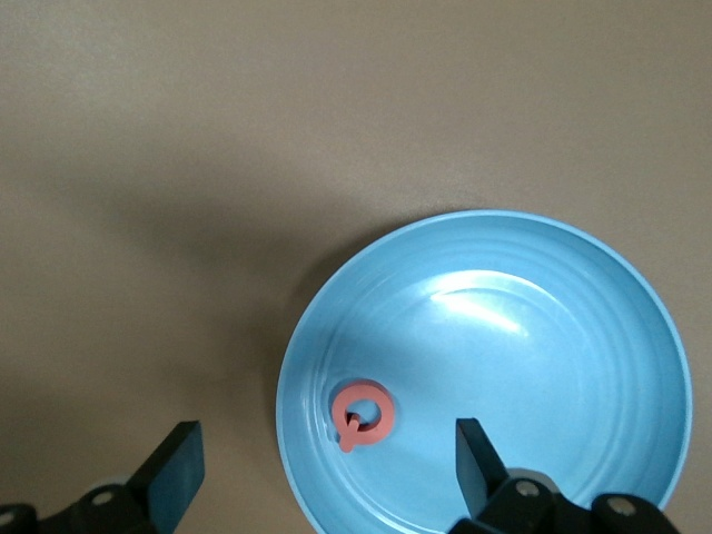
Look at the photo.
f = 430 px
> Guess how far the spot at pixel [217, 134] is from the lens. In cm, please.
21.6cm.
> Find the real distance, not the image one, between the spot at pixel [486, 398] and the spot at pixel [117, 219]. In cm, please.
21.2cm.
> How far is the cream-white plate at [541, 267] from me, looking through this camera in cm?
Not in frame.
